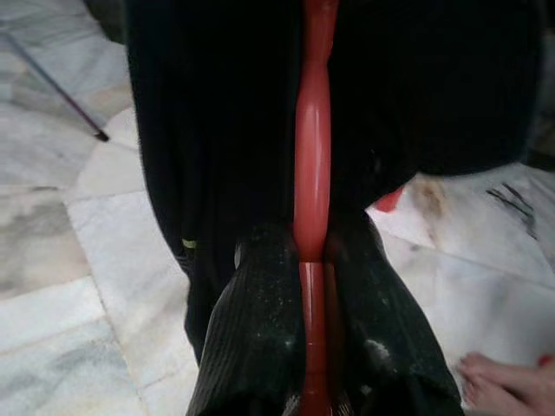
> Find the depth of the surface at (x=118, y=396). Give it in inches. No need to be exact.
Close to 28 in.
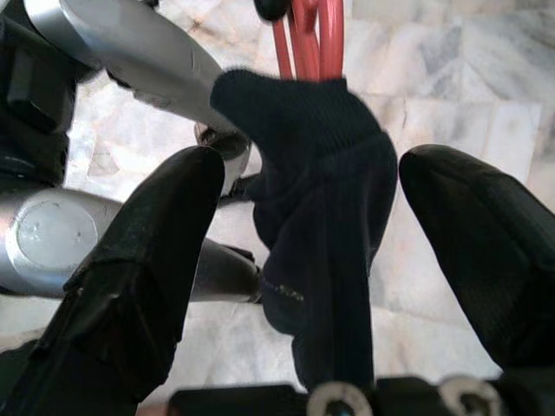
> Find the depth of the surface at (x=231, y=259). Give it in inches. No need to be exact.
Close to 18 in.
